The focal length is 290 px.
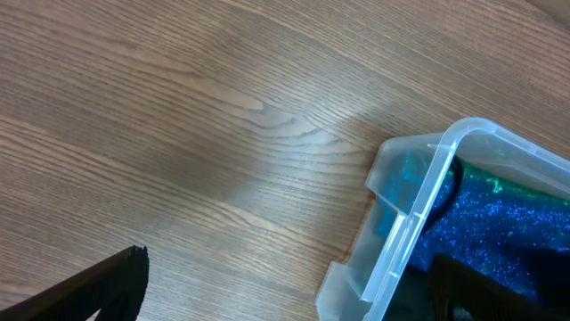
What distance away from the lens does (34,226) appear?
305mm

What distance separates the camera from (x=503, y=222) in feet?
1.13

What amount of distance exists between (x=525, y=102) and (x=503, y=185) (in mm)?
121

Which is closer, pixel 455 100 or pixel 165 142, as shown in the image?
pixel 165 142

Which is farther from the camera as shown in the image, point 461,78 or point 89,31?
point 461,78

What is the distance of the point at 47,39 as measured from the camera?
28.6 centimetres

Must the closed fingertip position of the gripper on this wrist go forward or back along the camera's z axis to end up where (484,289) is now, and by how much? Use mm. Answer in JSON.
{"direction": "back", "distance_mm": 27}

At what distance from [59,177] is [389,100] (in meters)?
0.38

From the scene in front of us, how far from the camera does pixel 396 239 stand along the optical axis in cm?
23.1

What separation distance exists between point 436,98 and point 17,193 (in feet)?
1.59

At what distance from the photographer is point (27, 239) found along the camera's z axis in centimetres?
30.5

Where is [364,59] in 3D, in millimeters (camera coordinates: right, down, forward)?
(91, -120, 337)

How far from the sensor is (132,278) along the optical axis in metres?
0.09

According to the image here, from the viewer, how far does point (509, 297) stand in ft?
0.21

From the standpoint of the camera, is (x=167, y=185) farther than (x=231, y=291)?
No

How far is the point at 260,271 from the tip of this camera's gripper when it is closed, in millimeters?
275

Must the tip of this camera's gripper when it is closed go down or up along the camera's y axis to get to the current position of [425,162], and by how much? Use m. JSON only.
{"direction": "up", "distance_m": 0.033}

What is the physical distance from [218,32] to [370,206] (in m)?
0.27

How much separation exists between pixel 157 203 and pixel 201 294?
0.397ft

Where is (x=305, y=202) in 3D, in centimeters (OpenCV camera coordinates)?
(2.1, 4.9, 34.7)

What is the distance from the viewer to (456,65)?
35.6 cm

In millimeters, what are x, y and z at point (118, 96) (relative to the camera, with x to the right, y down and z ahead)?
(-178, -68, 302)

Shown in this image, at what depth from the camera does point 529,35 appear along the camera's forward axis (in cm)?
36.6

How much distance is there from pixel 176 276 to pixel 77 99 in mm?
221

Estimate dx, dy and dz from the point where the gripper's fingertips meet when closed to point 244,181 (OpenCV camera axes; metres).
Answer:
(-0.048, -0.011, 0.238)
